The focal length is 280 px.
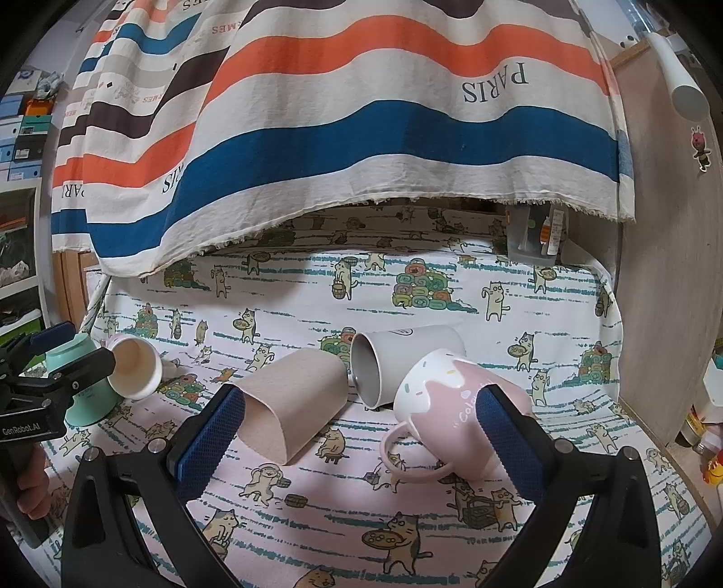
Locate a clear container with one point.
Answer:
(536, 235)

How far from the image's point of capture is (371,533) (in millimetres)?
138

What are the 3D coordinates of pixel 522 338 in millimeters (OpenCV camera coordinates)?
(212, 43, 320)

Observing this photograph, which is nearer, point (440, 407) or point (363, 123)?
point (440, 407)

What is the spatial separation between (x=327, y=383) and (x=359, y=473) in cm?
8.4

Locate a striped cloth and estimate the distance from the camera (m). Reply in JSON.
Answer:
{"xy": [362, 113], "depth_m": 0.249}

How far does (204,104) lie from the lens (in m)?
0.239

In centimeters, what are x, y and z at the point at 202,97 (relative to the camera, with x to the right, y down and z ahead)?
(-25.2, -33.1, 29.2)

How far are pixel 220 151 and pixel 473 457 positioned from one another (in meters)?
0.362

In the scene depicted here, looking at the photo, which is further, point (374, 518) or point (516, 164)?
point (516, 164)

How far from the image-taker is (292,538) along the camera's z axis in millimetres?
130

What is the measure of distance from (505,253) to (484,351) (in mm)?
157

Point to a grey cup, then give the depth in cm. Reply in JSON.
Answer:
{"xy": [398, 362], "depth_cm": 25.5}

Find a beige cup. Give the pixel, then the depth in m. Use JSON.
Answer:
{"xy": [292, 407], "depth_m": 0.194}

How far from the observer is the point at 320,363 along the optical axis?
0.246 m

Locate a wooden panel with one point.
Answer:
[669,272]

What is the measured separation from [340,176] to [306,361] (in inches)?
8.17

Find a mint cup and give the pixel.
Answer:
(92,407)

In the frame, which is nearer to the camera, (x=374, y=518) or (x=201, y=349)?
(x=374, y=518)

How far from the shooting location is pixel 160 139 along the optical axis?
1.030 feet

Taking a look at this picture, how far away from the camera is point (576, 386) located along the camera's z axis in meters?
0.299

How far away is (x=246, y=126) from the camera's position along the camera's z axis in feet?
0.763

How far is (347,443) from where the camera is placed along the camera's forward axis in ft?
0.756
